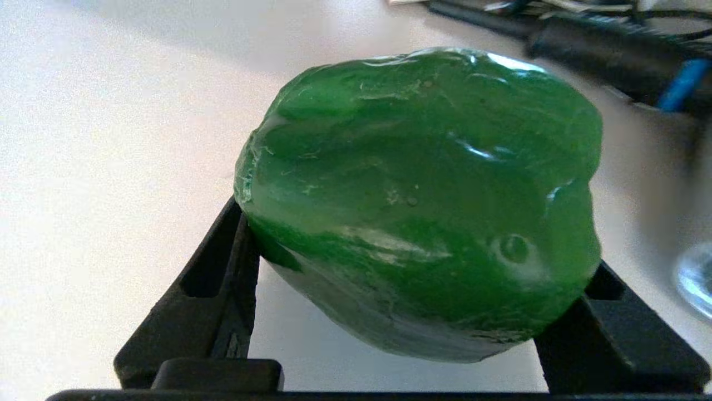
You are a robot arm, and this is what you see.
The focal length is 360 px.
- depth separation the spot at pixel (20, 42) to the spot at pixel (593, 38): 0.030 metres.
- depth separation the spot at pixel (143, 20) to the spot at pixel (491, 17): 0.040 metres.
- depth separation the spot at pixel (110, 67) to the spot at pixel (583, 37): 0.035 metres.
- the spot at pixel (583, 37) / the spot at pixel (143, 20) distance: 0.280 metres.
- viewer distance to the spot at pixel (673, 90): 0.204 metres.
